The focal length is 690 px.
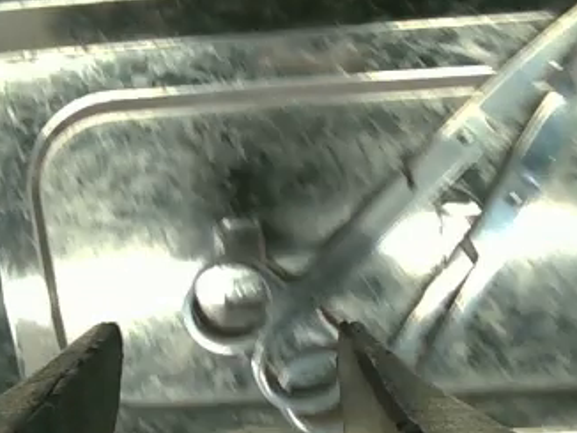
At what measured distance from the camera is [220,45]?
6.96 inches

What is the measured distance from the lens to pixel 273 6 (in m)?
0.174

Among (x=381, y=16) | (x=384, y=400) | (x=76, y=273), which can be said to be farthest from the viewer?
(x=76, y=273)

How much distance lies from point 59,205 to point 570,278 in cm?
14.3

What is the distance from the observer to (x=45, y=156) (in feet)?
0.610

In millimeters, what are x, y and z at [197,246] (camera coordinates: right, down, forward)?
(-26, 8, 192)

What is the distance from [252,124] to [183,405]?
8.7cm

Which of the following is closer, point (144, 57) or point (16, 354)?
point (144, 57)

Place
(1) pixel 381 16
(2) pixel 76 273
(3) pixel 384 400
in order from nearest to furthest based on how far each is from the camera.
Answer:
(3) pixel 384 400, (1) pixel 381 16, (2) pixel 76 273

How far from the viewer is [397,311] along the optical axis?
0.196 metres

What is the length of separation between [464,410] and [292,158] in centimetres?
10.1

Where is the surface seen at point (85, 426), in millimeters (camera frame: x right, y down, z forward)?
(-32, 33, 109)

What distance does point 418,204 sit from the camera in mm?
187

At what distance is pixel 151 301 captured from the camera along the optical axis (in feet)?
0.647

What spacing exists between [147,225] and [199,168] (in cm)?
2.2

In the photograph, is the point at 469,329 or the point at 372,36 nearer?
the point at 372,36

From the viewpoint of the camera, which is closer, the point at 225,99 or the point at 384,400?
the point at 384,400

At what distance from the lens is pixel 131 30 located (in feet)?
0.578

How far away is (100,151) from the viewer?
185 mm

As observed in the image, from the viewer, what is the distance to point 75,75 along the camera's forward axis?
0.180m

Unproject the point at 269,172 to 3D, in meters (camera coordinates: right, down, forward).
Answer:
(-0.005, -0.012, 0.186)

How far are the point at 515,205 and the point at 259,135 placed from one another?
7.1 cm
